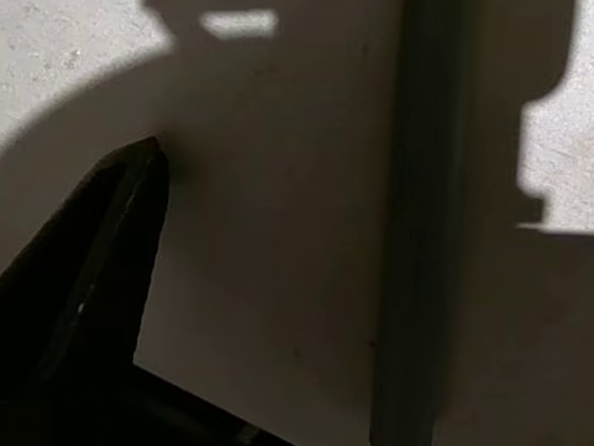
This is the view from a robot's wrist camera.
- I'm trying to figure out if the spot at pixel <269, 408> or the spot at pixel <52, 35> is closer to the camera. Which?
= spot at pixel <52, 35>
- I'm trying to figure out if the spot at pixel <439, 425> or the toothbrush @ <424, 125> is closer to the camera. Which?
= toothbrush @ <424, 125>
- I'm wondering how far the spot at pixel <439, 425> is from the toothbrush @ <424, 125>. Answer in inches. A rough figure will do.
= 2
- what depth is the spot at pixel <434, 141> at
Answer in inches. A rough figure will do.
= 5
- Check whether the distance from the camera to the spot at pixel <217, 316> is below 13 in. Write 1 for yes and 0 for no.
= 1
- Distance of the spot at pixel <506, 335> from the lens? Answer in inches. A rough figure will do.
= 5
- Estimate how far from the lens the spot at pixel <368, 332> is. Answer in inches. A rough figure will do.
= 5
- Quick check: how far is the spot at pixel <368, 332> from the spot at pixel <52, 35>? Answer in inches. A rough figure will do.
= 3
